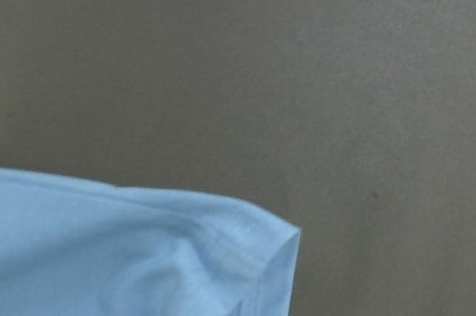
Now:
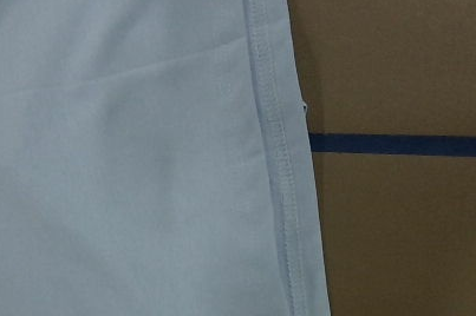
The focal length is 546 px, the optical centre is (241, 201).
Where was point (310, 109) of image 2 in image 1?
out of view
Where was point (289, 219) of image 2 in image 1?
out of view
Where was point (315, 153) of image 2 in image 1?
out of view
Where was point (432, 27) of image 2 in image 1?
out of view
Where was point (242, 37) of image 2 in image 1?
out of view
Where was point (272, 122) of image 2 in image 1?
out of view
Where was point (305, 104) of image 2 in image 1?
out of view
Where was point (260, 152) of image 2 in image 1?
out of view
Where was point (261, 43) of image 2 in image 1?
out of view
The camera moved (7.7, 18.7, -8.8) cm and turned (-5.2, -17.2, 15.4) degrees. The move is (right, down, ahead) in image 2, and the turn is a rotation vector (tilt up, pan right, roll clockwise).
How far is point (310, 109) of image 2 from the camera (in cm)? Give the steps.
Same point in image 1: out of view, so can't triangulate
Depth ≈ 28.3 cm
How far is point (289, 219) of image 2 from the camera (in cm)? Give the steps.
Same point in image 1: out of view, so can't triangulate
Depth ≈ 28.3 cm
